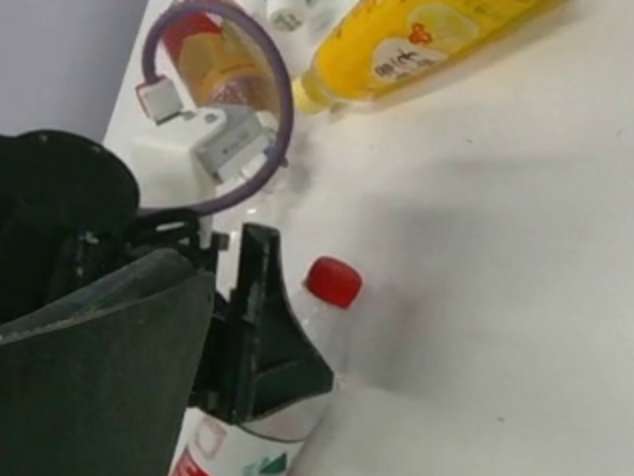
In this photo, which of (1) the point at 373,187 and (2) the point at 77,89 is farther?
(2) the point at 77,89

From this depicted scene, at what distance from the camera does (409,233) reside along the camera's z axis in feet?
1.799

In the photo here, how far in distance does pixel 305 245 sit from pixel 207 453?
166 mm

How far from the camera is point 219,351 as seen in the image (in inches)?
18.12

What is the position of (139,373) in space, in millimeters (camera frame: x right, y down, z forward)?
(-23, 18, 125)

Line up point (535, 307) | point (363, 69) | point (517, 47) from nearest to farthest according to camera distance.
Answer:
point (535, 307)
point (517, 47)
point (363, 69)

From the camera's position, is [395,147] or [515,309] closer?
[515,309]

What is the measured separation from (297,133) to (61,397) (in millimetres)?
574

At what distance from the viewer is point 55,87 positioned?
0.923 metres

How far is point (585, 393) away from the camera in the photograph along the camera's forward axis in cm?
42.3

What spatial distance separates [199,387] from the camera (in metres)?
0.464

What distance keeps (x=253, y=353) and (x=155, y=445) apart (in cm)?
32.6

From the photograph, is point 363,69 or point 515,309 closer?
point 515,309

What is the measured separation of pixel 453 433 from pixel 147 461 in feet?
1.227

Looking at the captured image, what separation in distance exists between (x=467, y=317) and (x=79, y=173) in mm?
232

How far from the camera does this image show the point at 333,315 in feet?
1.913

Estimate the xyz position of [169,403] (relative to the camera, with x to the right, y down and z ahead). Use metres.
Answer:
(-0.021, 0.024, 0.138)

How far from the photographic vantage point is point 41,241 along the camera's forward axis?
1.184ft

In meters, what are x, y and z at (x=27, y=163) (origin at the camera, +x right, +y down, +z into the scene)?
(-0.111, -0.030, 0.358)

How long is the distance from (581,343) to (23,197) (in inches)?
10.49

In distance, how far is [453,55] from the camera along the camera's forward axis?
0.537m

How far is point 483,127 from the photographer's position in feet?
1.709

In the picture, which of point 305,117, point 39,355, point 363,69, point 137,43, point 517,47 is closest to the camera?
point 39,355
